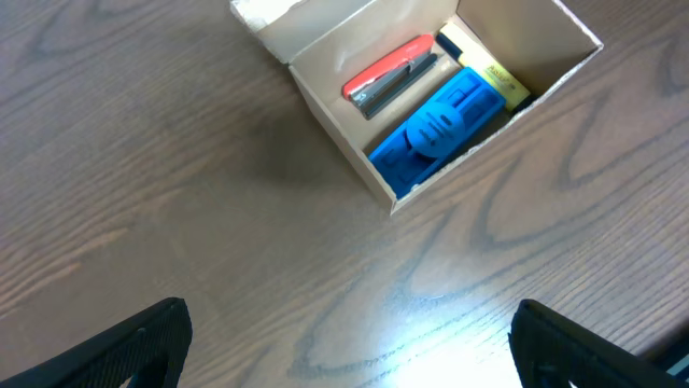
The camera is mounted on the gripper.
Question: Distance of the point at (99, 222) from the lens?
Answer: About 36.7 cm from the camera.

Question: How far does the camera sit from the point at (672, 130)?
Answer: Close to 33.0 cm.

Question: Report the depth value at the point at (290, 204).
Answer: 35.1 cm or so.

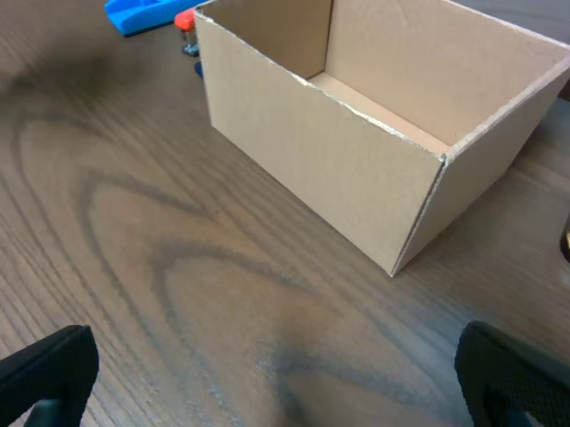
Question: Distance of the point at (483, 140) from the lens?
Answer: About 18.5 cm from the camera.

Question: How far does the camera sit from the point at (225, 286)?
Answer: Close to 23.2 cm.

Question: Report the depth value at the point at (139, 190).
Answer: 27.9 cm or so.

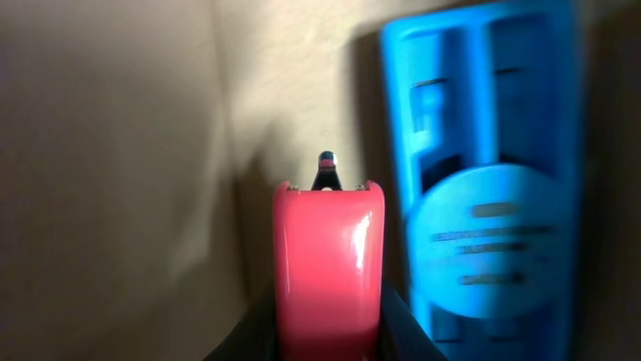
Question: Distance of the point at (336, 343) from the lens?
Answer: About 6.5 cm from the camera.

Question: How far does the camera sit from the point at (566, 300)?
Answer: Close to 10.5 cm.

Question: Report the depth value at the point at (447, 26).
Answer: 9.2 cm or so.

